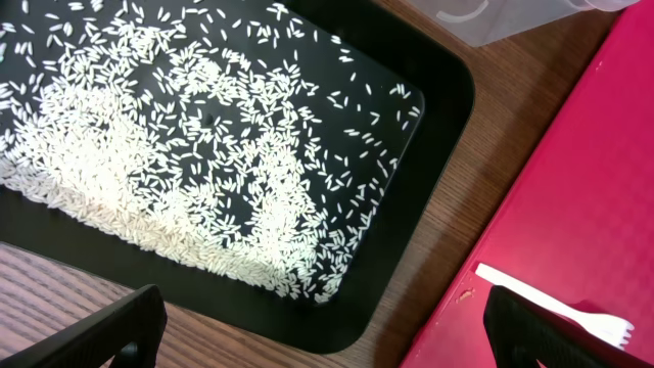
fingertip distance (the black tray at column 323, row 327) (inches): 4.9
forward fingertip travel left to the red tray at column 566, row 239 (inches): 5.7
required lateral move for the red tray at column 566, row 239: right
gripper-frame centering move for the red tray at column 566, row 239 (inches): right: 7.5, then down: 3.2
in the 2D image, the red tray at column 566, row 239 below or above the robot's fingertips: above
